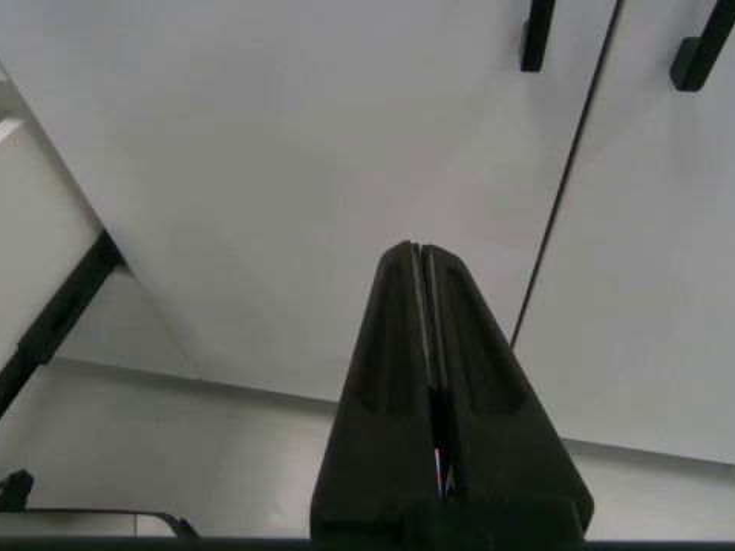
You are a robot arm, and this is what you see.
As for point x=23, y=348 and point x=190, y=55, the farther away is point x=23, y=348.
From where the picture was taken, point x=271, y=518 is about 0.660m away.
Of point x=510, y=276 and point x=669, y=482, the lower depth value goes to point x=510, y=276.
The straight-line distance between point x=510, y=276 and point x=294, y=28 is 0.253m.
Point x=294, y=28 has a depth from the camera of 0.292m.
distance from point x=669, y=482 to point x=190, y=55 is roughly 0.745m
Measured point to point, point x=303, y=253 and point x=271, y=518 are 0.406m apart.
